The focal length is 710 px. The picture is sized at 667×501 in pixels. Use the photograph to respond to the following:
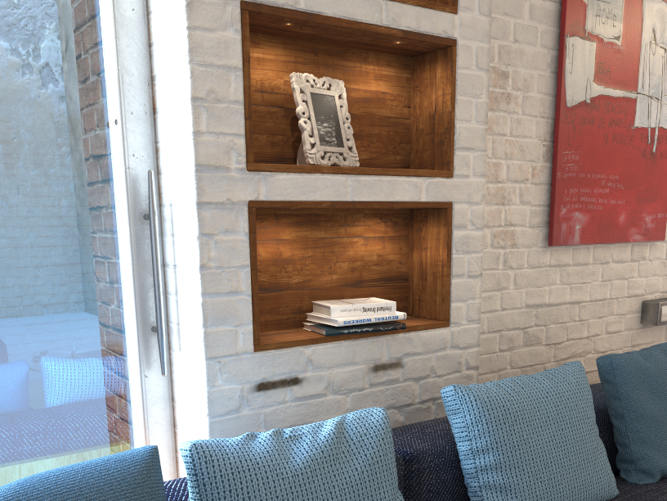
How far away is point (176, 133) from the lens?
1.76 metres

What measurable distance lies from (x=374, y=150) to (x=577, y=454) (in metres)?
1.05

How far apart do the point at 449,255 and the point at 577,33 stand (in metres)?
1.04

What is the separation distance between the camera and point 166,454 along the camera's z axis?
1.88 metres

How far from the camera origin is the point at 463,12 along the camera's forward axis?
216 centimetres

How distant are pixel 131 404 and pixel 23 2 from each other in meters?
0.98

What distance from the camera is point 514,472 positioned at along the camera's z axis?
1730 mm

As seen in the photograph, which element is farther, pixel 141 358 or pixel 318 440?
pixel 141 358

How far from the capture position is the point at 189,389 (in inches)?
70.7

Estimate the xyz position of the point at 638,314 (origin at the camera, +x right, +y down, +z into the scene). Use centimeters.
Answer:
(132, 28, 308)

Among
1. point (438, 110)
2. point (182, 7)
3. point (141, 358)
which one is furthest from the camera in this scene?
point (438, 110)

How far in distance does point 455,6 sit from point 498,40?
40cm

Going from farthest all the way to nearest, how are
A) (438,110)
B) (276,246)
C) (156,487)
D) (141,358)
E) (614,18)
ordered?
(614,18)
(438,110)
(276,246)
(141,358)
(156,487)

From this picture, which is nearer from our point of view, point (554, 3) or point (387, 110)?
point (387, 110)

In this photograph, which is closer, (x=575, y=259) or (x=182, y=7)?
(x=182, y=7)

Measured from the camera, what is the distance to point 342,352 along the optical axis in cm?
195

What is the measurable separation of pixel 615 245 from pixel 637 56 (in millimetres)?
701

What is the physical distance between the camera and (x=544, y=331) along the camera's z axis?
2.72 metres

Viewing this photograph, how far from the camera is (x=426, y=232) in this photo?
7.35 feet

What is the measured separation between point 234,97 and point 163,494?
3.04 feet

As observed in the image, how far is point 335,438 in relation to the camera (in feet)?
4.98

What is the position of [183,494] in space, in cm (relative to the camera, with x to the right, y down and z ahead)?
(-32, 52, 146)

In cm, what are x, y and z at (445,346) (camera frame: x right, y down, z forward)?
(34, 29, 218)
